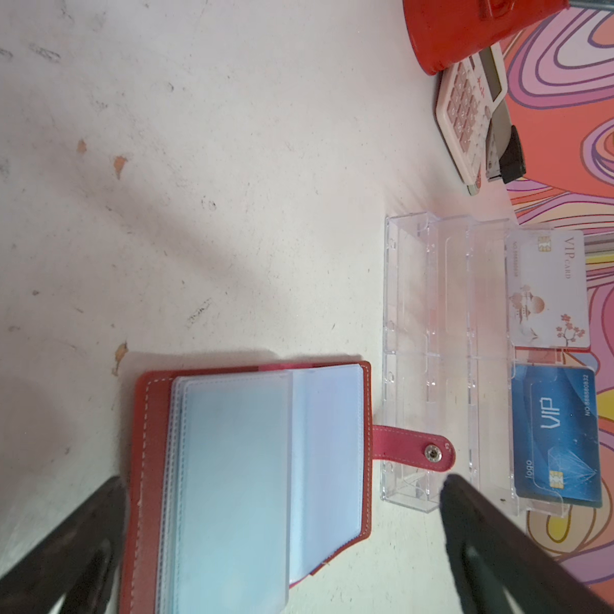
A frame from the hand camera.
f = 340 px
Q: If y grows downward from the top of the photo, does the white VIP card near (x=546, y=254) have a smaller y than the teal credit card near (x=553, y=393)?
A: Yes
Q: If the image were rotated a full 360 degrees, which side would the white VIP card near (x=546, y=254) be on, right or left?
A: Right
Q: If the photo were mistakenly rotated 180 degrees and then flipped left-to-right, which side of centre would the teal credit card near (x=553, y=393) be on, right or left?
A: Right
